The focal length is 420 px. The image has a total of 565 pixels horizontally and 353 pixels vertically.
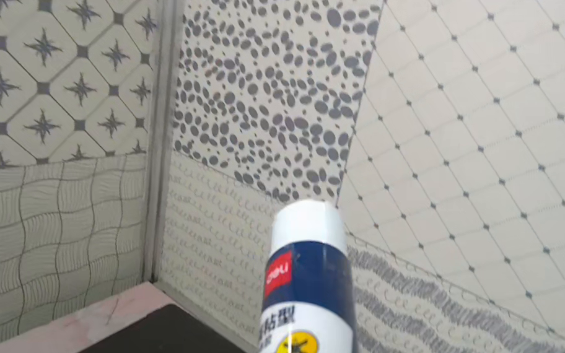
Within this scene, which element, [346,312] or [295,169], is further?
[295,169]

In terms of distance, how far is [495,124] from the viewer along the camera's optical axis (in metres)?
0.485

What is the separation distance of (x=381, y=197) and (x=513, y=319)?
217 mm

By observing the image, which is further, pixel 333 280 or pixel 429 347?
pixel 429 347

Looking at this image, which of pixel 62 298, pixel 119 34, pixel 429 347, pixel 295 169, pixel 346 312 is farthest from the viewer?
pixel 62 298

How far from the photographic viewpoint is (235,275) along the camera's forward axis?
78.0 centimetres

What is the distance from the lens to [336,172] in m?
0.625

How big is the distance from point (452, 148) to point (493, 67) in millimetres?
99

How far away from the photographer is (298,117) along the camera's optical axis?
65.4cm

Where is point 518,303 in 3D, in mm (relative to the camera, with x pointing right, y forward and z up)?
(289, 491, -144)

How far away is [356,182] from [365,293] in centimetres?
15.7

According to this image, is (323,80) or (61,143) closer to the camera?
(323,80)

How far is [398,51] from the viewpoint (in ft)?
1.794

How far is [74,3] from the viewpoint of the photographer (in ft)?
2.136

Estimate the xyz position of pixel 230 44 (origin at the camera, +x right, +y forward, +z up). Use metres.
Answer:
(-0.085, 0.718, 0.208)

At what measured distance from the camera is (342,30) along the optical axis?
1.946 feet

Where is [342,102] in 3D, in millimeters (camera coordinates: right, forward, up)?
(89, 606, 100)

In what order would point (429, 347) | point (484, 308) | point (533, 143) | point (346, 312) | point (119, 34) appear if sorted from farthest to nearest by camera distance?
point (119, 34) → point (429, 347) → point (484, 308) → point (533, 143) → point (346, 312)

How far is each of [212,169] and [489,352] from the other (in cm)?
52.4

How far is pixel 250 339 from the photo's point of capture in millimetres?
775

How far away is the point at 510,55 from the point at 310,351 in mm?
486

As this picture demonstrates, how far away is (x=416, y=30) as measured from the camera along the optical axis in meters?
0.529

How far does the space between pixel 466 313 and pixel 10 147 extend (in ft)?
2.242
